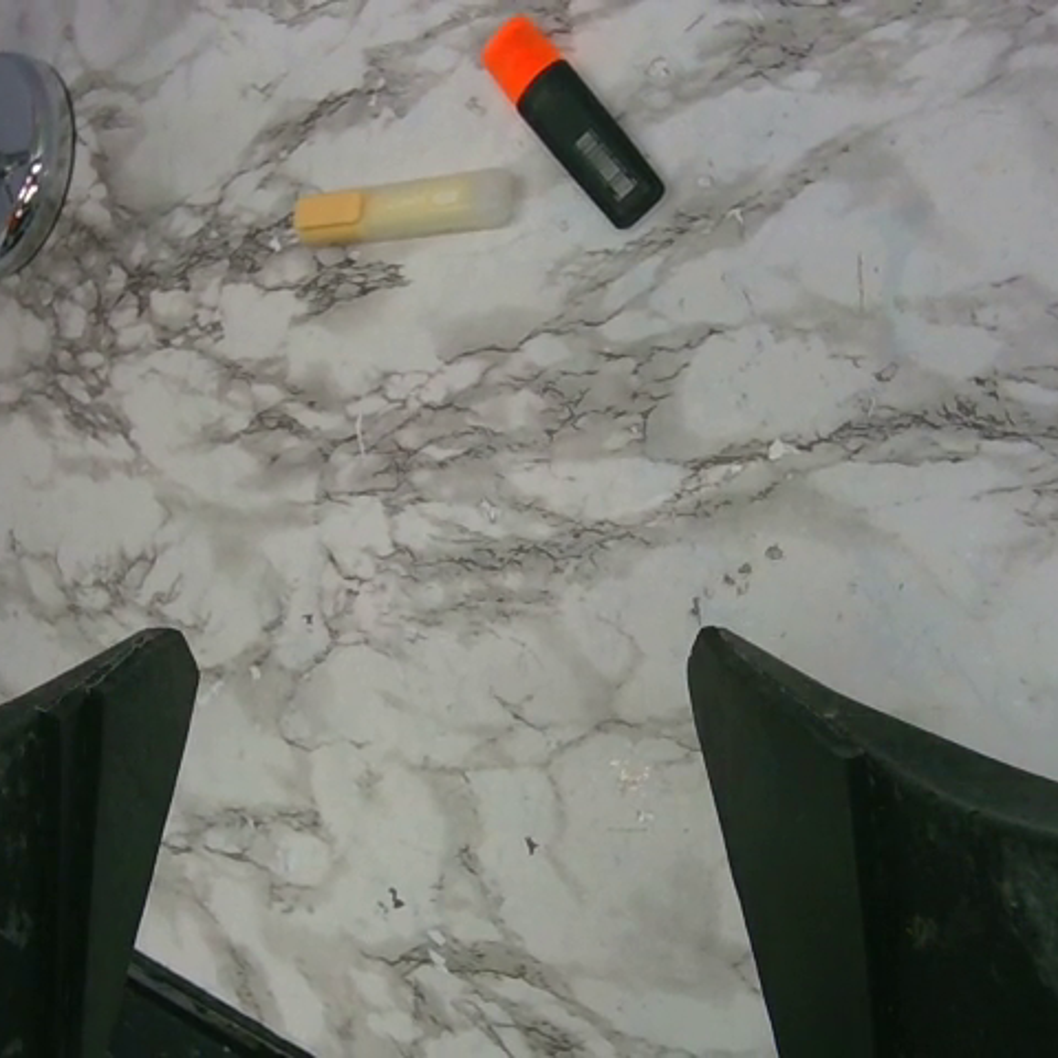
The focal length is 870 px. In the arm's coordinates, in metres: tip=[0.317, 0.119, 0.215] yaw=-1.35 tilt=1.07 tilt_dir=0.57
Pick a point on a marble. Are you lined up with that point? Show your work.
Marble: pixel (441, 490)
Where the gripper would land if it went straight down: (744, 629)
Gap right in the picture ≈ -0.131 m
Gap up in the picture ≈ 0.063 m
Picture right, in the arm's axes = (cos(yaw), sin(yaw)) = (cos(-1.35), sin(-1.35)) = (0.219, -0.976)
Picture up, in the arm's axes = (-sin(yaw), cos(yaw)) = (0.976, 0.219)
Move = gap right · picture right + gap up · picture up = -0.131 · (0.219, -0.976) + 0.063 · (0.976, 0.219) = (0.033, 0.142) m
Goal = tip + move = (0.317, 0.119) + (0.033, 0.142) = (0.350, 0.261) m
Distance to move = √(0.033² + 0.142²) = 0.146 m
Lined up (within 0.02 m)? 0.146 ≥ 0.02, so no
